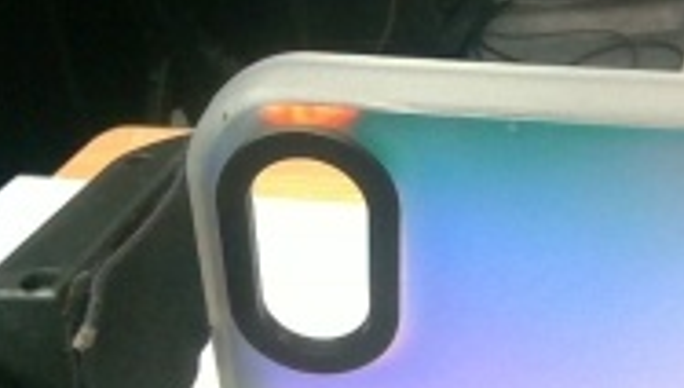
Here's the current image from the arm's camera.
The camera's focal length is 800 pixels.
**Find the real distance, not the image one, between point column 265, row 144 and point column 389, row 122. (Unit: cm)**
approx. 1.2 centimeters

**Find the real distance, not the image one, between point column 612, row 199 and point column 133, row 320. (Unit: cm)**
approx. 4.6 centimeters

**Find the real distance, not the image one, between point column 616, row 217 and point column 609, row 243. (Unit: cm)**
approx. 0.3 centimeters

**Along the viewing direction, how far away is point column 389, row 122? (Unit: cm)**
approx. 7.0 centimeters

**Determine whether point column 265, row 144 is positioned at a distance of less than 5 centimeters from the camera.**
no

